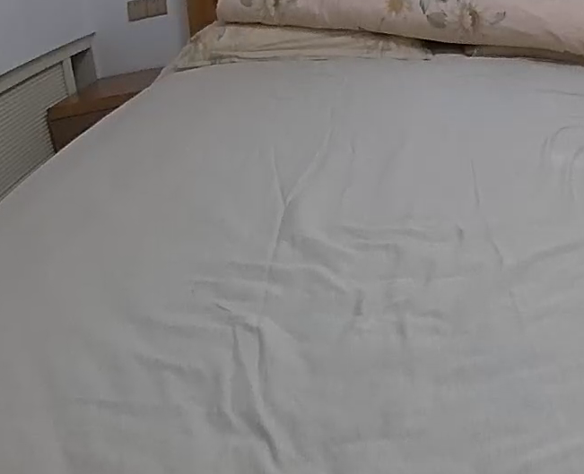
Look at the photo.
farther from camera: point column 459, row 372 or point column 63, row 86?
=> point column 63, row 86
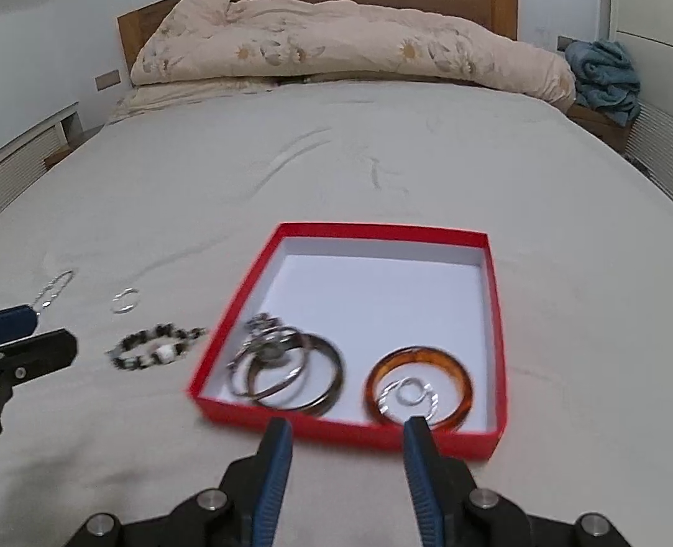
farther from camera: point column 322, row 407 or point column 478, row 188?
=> point column 478, row 188
